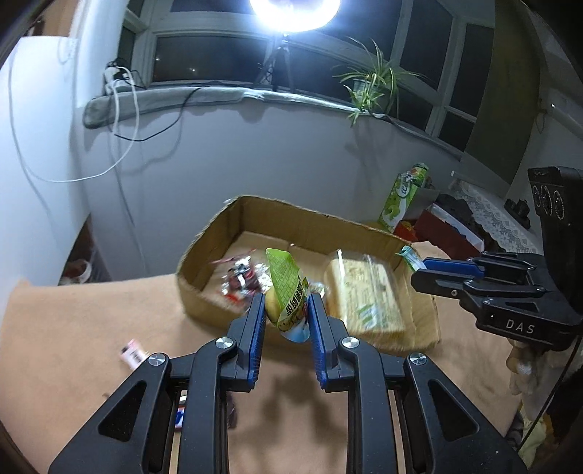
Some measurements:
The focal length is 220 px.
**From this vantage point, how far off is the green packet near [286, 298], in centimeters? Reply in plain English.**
Along the camera's viewing axis, the green packet near [286, 298] is 10.0 centimeters out.

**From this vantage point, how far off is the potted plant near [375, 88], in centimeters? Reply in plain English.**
Along the camera's viewing axis, the potted plant near [375, 88] is 51.2 centimeters out.

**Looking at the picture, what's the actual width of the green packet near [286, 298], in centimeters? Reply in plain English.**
The physical width of the green packet near [286, 298] comes out to 2.0 centimeters.

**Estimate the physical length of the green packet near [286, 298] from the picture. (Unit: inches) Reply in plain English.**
The overall length of the green packet near [286, 298] works out to 1.7 inches.

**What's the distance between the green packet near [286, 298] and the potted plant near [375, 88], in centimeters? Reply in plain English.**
The distance separating the green packet near [286, 298] and the potted plant near [375, 88] is roughly 68.7 centimeters.

